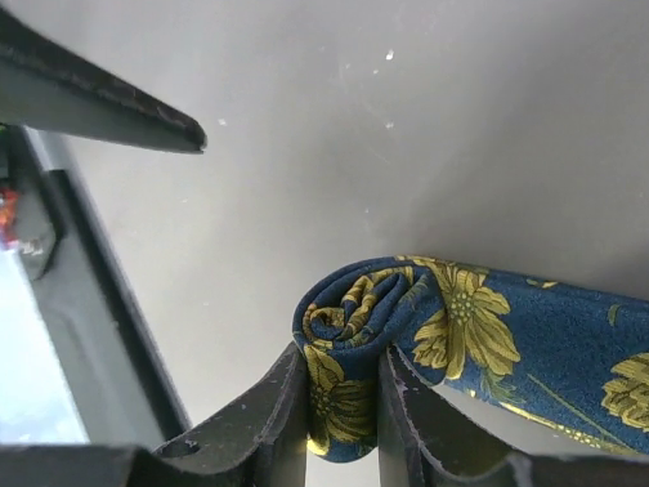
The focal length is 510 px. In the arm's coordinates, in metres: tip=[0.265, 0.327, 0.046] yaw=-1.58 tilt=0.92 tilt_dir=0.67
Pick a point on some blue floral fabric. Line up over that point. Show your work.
Blue floral fabric: pixel (629, 375)
Going straight down, the gripper lands at: (404, 329)
Error right in the picture ≈ 0.072 m
Error up in the picture ≈ 0.007 m (as if seen from straight overhead; perspective puts the point's pixel below the landing spot)
Picture right, in the arm's axes = (cos(yaw), sin(yaw)) = (cos(-1.58), sin(-1.58)) = (-0.009, -1.000)
Picture up, in the arm's axes = (-sin(yaw), cos(yaw)) = (1.000, -0.009)
Move = error right · picture right + error up · picture up = 0.072 · (-0.009, -1.000) + 0.007 · (1.000, -0.009) = (0.006, -0.072) m
Goal = tip + move = (0.265, 0.327) + (0.006, -0.072) = (0.271, 0.255) m
Distance to move = √(0.006² + (-0.072)²) = 0.072 m
Already lined up (within 0.02 m)? 0.072 ≥ 0.02, so no
